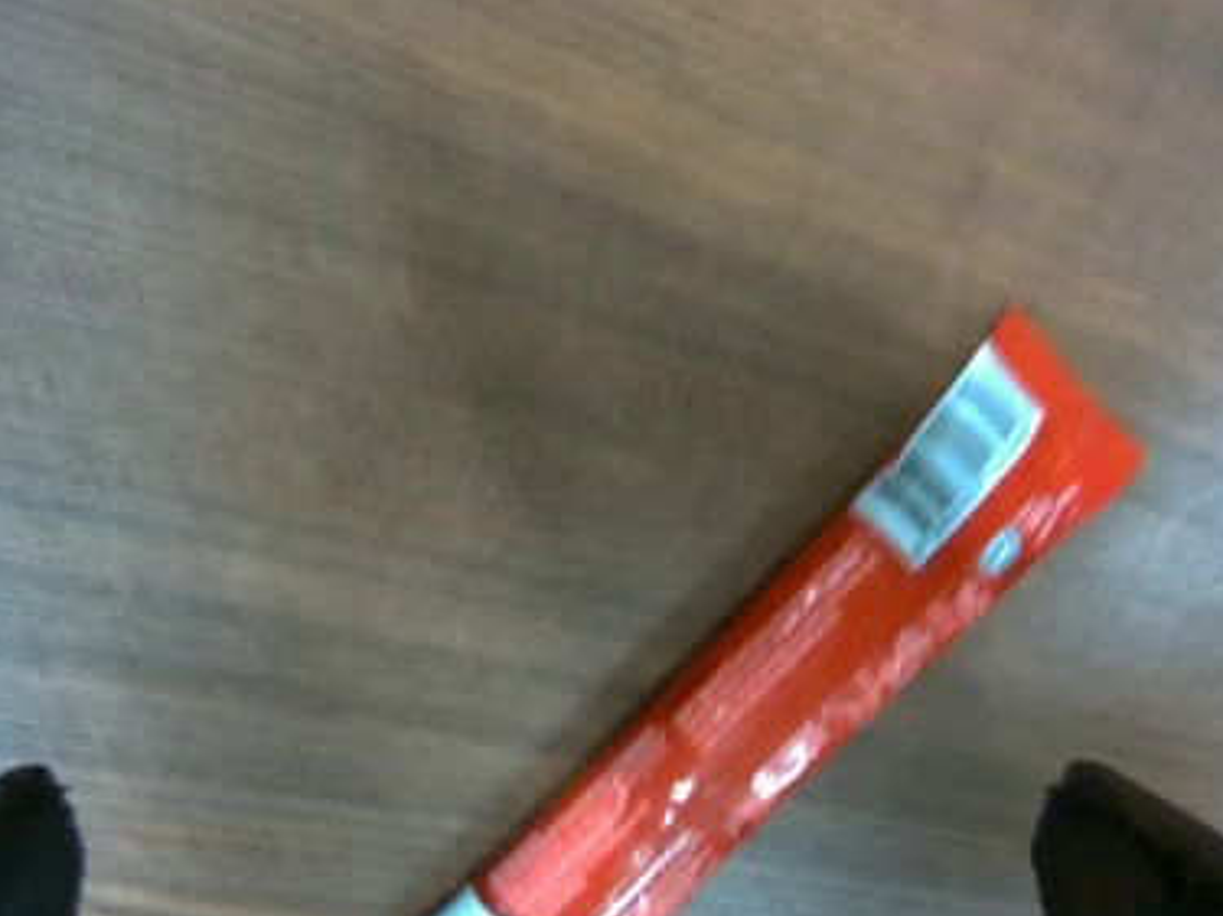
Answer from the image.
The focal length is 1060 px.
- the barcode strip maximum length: 0.032 metres.
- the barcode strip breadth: 0.013 metres.
